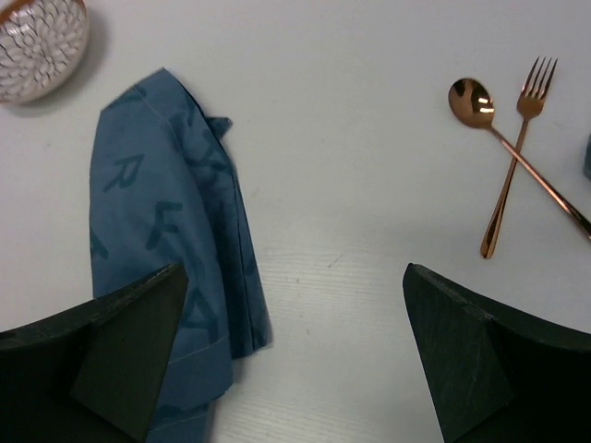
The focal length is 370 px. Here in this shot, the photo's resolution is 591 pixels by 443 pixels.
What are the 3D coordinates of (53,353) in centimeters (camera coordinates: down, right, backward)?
(2.6, -4.6, -7.0)

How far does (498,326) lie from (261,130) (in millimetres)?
381

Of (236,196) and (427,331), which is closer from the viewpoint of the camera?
(427,331)

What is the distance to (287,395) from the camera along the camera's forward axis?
1.120 ft

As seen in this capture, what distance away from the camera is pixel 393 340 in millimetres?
334

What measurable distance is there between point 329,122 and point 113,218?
0.857 ft

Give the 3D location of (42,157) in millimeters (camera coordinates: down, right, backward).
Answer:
(-88, -348, -502)

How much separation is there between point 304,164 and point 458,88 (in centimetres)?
17.6

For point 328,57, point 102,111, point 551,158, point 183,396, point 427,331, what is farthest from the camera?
point 102,111

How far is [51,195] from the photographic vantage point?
1.570 ft

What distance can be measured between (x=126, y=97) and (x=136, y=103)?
0.73 inches

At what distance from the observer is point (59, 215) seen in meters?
0.47

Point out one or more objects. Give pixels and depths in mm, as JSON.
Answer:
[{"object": "copper spoon", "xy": [473, 98], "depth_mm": 362}]

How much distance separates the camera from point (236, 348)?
1.178 ft

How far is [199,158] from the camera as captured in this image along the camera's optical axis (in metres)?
0.41

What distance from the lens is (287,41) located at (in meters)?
0.46

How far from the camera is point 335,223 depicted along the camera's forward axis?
1.236 feet

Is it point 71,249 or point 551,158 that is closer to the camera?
point 551,158
